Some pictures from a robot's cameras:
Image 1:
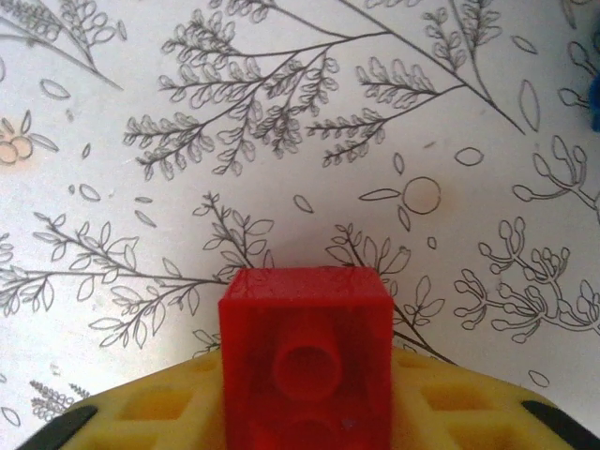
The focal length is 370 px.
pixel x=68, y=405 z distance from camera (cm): 9.5
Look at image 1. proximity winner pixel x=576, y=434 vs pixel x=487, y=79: pixel x=576, y=434
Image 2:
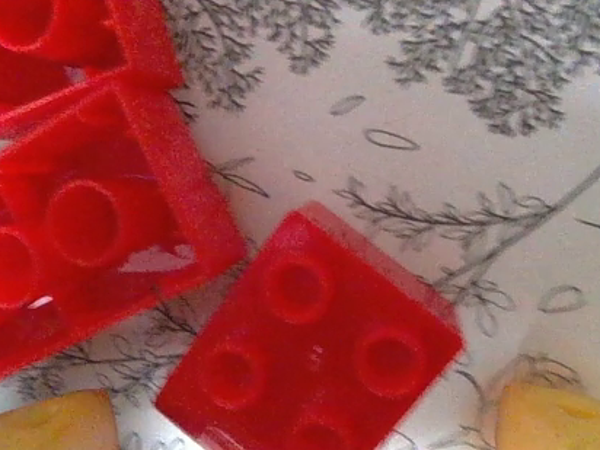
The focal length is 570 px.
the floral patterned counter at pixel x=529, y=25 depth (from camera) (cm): 9.1
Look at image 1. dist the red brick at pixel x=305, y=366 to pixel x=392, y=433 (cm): 2.3
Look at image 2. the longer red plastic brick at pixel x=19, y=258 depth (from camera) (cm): 9.1
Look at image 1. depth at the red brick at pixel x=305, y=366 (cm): 6.8
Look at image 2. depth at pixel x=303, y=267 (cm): 8.0
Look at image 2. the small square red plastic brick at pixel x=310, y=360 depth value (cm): 8.3
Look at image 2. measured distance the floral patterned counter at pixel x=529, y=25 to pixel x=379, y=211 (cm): 3.9
